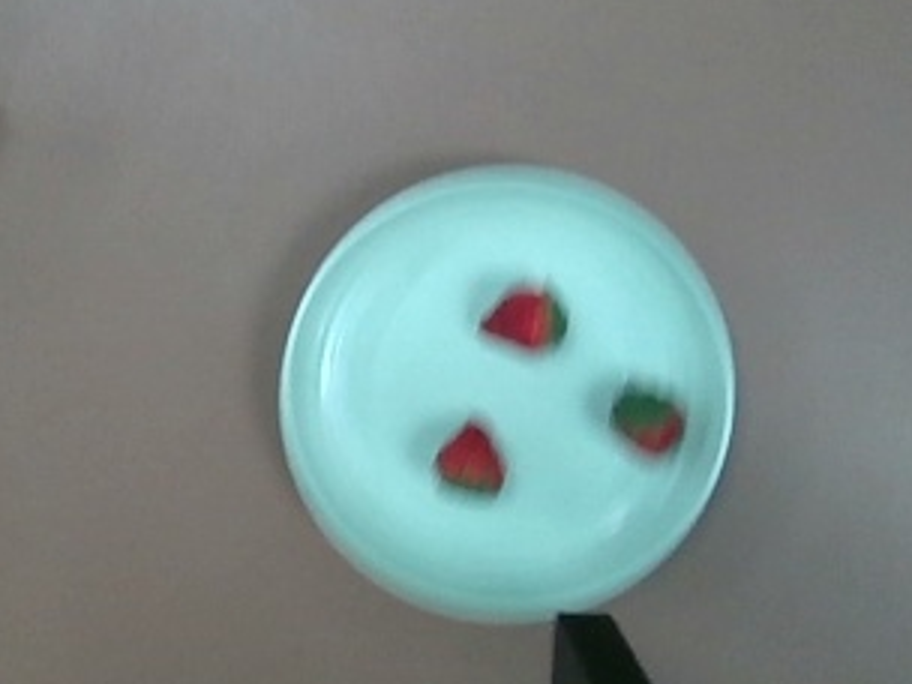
Input: Is the plate located at (391, 361) thinner than 10 inches in width? Write 1 for yes and 0 for no.
Output: 1
Input: camera frame: the location of the strawberry located at (526, 316) relative to the plate located at (391, 361), as left/right, up/down, forward/back distances?
Output: 2.3 inches to the right; 0.9 inches up; 0.8 inches back
